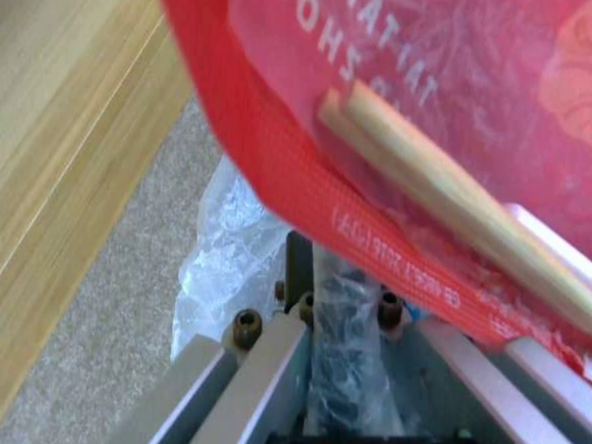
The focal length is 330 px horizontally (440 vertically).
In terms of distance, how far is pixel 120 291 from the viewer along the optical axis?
1.199 feet

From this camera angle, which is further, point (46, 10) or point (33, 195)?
point (46, 10)

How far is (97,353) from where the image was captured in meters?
0.347

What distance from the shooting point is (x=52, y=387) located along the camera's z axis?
1.119 ft

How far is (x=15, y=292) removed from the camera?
1.023 feet

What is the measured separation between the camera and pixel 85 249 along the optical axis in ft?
1.204

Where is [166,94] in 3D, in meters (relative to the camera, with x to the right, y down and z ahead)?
(-0.161, -0.119, 0.404)

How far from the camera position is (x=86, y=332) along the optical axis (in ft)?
1.165

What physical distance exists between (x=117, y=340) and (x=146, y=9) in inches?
11.01

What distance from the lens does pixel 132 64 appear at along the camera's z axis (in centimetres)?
35.3

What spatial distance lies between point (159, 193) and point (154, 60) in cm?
11.6

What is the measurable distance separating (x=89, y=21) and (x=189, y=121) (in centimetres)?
13.4

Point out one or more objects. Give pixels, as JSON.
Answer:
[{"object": "red wrapper", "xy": [392, 115]}]

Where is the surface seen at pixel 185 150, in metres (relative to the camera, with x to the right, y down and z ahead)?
(-0.139, -0.068, 0.411)

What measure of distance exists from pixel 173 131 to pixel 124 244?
0.397 feet

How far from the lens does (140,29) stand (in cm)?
36.2
